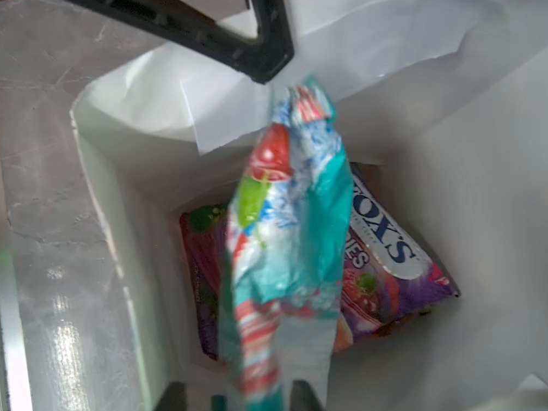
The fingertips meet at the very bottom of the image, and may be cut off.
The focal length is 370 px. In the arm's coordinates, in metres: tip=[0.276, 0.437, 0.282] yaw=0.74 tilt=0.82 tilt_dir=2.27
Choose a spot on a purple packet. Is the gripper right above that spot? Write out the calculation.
Purple packet: pixel (388, 269)
Where the gripper would land: (221, 353)
Offset right in the picture ≈ 0.112 m
Offset up in the picture ≈ 0.053 m
Picture right, in the arm's axes = (cos(yaw), sin(yaw)) = (cos(0.74), sin(0.74)) = (0.738, 0.674)
Picture up, in the arm's axes = (-sin(yaw), cos(yaw)) = (-0.674, 0.738)
Move = offset right × picture right + offset up × picture up = 0.112 × (0.738, 0.674) + 0.053 × (-0.674, 0.738) = (0.047, 0.115) m
Target = tip + move = (0.276, 0.437) + (0.047, 0.115) = (0.323, 0.552) m
Distance to move = √(0.047² + 0.115²) = 0.124 m
Lined up (within 0.02 m)? 0.124 ≥ 0.02, so no
